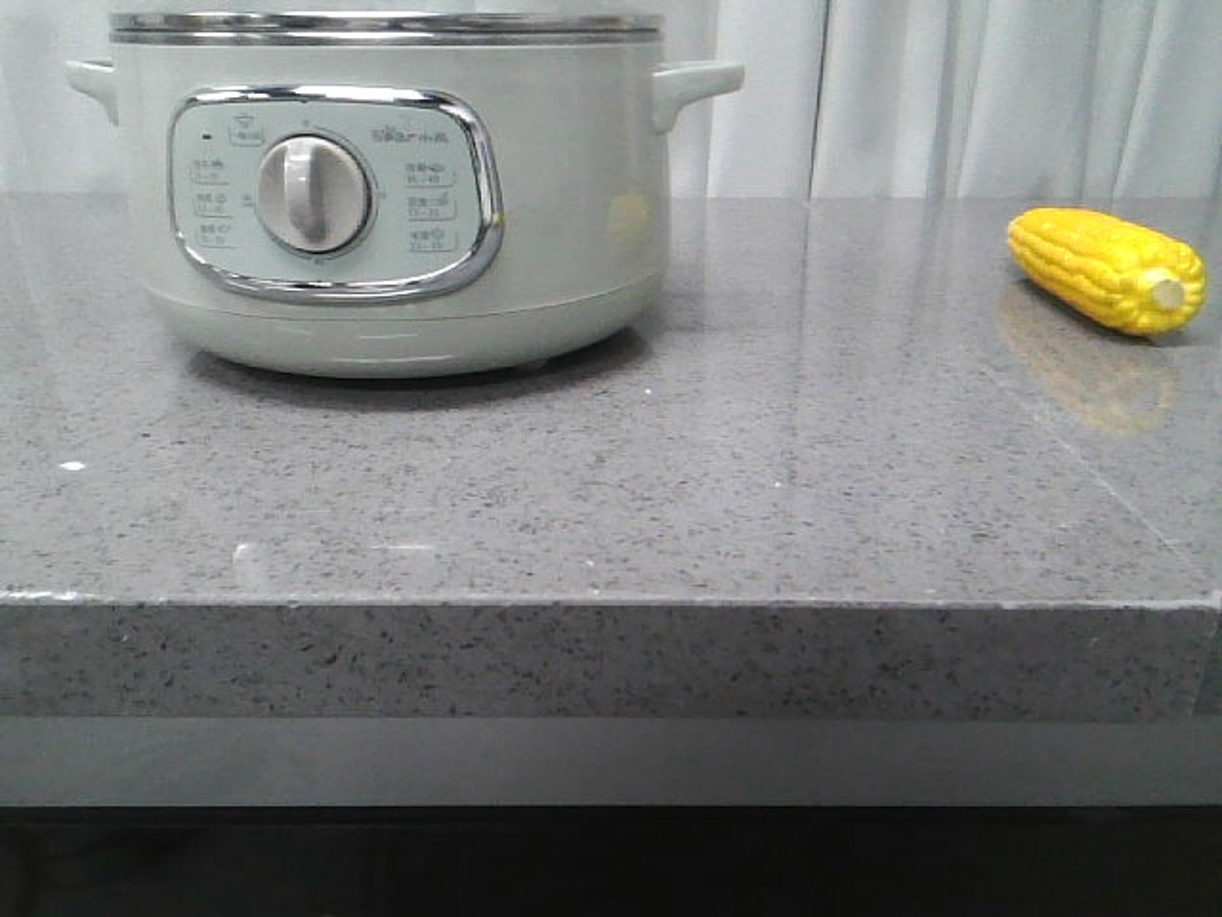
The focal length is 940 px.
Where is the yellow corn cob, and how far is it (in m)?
(1121, 276), 0.432 m
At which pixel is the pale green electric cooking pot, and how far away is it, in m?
(348, 195), 0.324 m
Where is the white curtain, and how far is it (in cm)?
(831, 100), 80.1 cm
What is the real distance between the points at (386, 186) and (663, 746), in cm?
21.0
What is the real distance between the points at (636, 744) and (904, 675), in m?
0.086
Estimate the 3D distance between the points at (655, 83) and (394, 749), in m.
0.281
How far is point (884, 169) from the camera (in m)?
0.836
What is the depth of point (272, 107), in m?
0.323
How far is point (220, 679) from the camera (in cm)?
26.1
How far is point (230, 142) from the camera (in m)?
0.328
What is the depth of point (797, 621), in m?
0.251
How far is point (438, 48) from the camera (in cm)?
32.4
